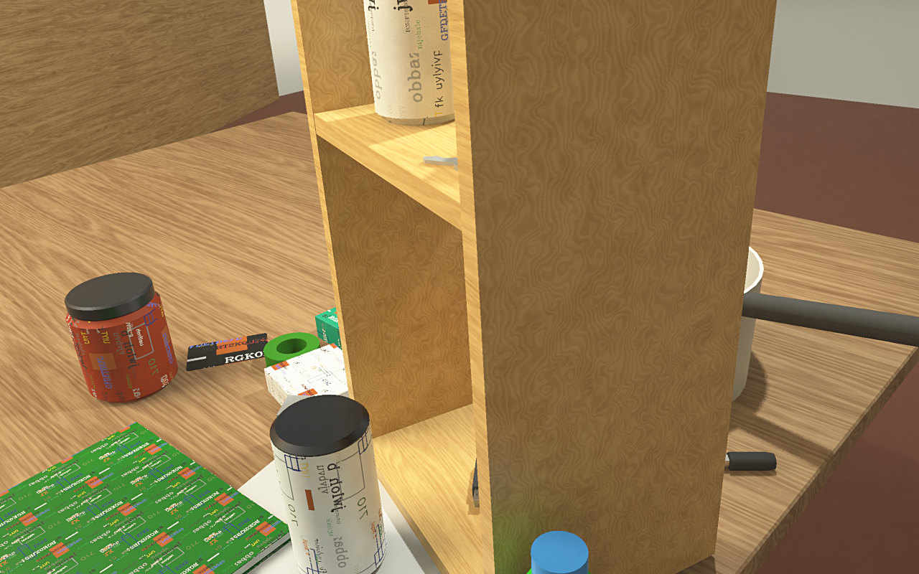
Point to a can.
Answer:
[329,485]

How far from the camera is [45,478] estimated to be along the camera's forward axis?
65.8 centimetres

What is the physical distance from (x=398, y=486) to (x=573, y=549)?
0.757ft

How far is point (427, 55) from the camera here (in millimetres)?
473

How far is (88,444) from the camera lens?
2.358 feet

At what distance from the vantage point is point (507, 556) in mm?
450

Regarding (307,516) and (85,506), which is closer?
(307,516)

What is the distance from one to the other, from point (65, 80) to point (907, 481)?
3.685 m

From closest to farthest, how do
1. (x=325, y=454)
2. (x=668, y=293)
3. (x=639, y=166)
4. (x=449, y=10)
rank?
(x=449, y=10) < (x=639, y=166) < (x=668, y=293) < (x=325, y=454)

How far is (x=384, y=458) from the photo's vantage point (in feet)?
2.123

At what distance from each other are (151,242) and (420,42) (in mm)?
823

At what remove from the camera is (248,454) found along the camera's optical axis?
2.267 ft

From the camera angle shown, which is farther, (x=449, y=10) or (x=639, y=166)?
(x=639, y=166)

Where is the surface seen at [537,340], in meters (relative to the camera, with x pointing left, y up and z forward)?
(-0.040, -0.027, 0.399)

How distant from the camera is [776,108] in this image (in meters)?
4.437

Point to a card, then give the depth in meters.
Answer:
[226,351], 0.854 meters

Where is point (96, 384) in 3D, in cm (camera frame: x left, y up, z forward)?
(35.5, -9.6, 76.6)

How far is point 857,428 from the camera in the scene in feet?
2.246

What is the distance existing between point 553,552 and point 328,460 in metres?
0.158
